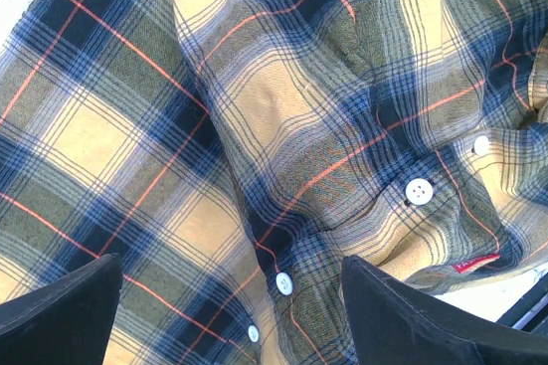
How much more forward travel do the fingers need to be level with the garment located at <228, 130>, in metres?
That'd be 0.096 m.
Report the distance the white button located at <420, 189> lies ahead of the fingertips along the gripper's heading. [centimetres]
Estimated 4.7 cm.
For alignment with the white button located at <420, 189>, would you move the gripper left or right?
The white button located at <420, 189>? right.
